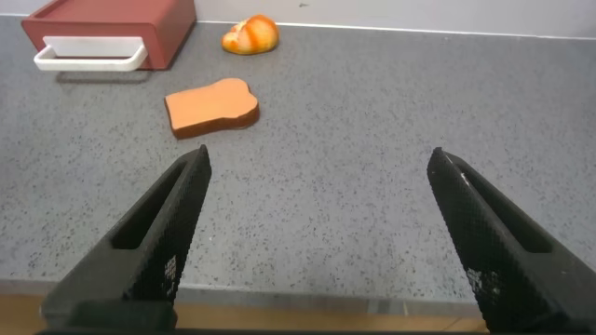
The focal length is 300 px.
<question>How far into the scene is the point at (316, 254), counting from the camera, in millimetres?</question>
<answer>284 millimetres</answer>
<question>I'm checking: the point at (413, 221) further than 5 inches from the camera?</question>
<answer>yes</answer>
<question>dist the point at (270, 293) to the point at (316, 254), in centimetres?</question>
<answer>5.5 centimetres</answer>
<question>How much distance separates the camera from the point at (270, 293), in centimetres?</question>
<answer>26.0 centimetres</answer>
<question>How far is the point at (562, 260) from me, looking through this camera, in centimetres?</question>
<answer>7.0 centimetres</answer>
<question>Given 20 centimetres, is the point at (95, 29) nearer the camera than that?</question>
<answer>no</answer>
